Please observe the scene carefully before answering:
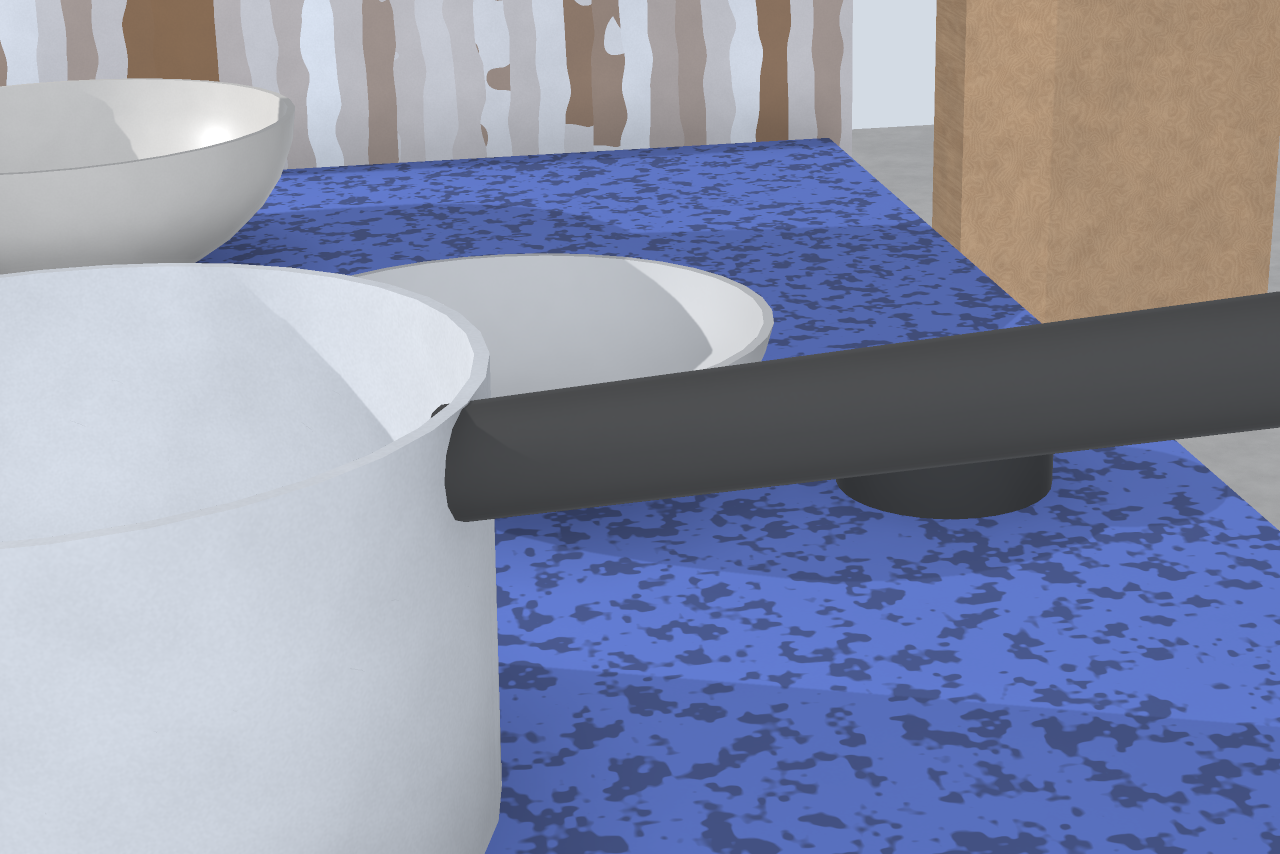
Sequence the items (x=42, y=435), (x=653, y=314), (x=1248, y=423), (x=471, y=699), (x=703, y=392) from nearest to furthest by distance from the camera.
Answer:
1. (x=1248, y=423)
2. (x=703, y=392)
3. (x=471, y=699)
4. (x=42, y=435)
5. (x=653, y=314)

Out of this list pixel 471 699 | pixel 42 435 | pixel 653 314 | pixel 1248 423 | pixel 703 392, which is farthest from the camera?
pixel 653 314

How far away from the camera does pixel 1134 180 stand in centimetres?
283.4

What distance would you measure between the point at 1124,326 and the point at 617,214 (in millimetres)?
579

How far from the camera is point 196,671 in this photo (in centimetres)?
32.8

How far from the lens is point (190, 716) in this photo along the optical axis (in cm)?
33.0

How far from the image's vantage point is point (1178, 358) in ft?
1.066

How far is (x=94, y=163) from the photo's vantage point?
0.896 metres

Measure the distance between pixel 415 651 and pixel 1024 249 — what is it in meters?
2.565

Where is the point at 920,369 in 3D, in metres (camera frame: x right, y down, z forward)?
(0.047, -0.010, 0.338)

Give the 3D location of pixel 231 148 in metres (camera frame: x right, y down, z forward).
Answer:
(-0.153, -0.104, 0.762)

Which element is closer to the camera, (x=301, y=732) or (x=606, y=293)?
(x=301, y=732)

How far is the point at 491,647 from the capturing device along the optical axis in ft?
1.311

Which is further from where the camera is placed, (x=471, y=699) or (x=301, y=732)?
(x=471, y=699)

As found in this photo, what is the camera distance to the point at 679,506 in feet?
1.878

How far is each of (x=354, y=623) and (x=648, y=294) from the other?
0.326 metres

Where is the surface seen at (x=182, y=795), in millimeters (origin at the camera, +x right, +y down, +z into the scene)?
(-75, 60, 334)

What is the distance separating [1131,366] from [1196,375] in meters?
0.010

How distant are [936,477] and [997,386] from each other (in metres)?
0.223

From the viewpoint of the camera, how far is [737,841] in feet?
1.327

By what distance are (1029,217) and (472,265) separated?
225.3 cm

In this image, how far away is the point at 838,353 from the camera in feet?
1.146

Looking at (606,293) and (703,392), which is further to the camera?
(606,293)
